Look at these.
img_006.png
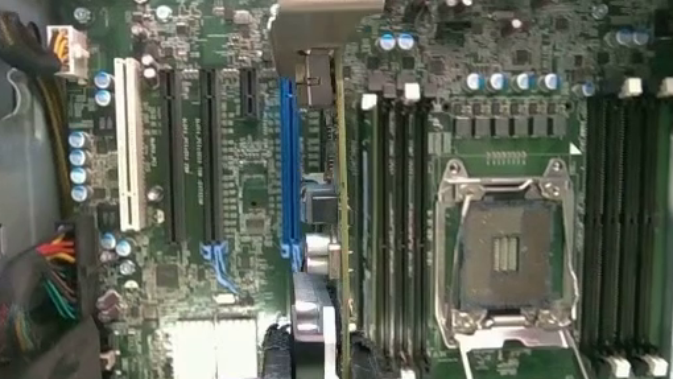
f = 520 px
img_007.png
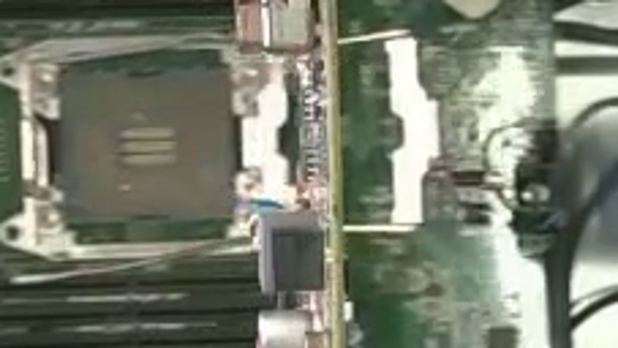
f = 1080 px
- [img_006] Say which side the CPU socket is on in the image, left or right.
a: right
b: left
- a
